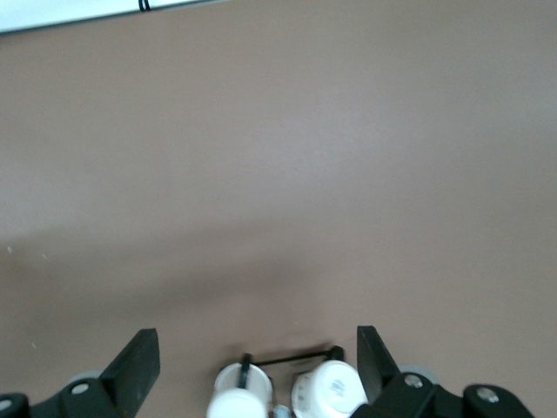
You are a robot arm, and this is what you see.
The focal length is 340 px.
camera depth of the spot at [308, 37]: 59.4 cm
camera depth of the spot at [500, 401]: 9.1 cm
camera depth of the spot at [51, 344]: 63.6 cm
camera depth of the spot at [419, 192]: 62.3 cm
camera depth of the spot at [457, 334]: 65.0 cm
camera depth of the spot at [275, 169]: 61.5 cm
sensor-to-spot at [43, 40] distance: 58.7 cm
